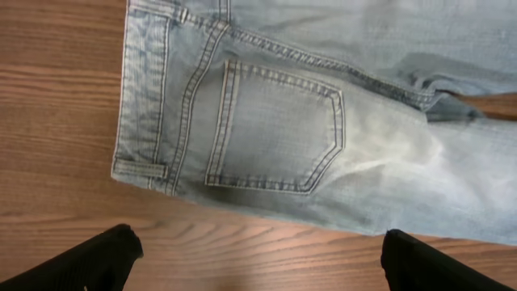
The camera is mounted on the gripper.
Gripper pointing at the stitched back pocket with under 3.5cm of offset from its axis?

no

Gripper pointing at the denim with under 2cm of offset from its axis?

no

